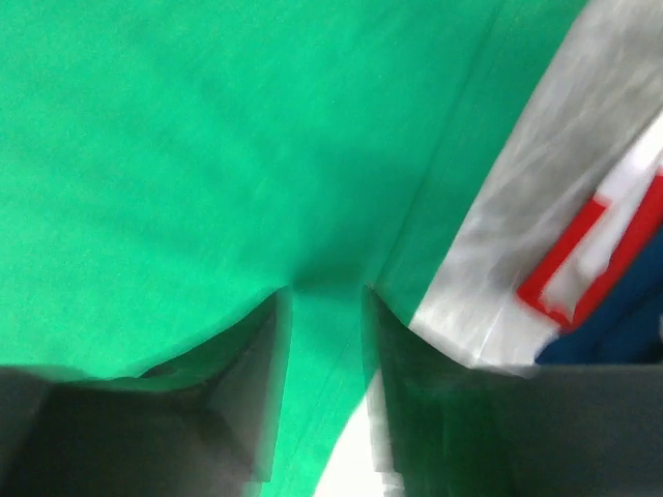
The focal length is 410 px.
[INFO] the green cloth @ [205, 155] sideways distance from gripper: 39 mm to the left
[INFO] camera depth of the green cloth @ [205, 155]: 134 mm
